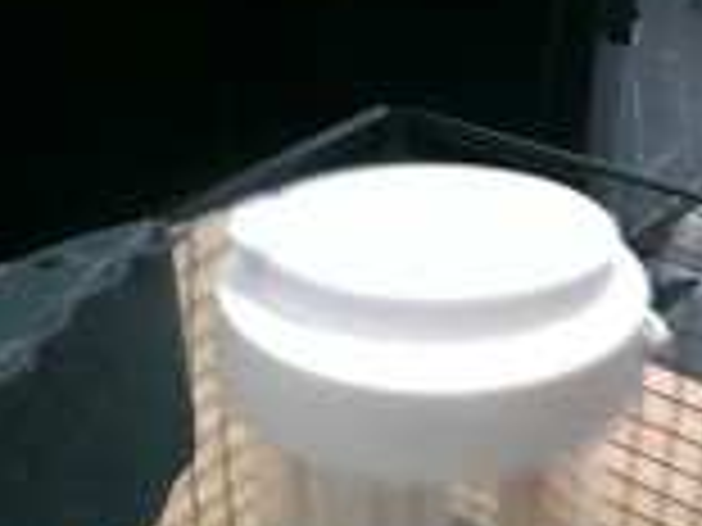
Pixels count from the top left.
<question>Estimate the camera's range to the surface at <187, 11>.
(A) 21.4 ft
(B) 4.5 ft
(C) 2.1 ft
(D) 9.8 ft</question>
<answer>(B) 4.5 ft</answer>
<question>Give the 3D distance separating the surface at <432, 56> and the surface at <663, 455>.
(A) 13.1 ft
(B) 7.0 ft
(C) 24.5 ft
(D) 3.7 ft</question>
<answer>(D) 3.7 ft</answer>
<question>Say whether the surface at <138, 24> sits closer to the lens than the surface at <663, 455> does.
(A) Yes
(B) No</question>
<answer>(B) No</answer>
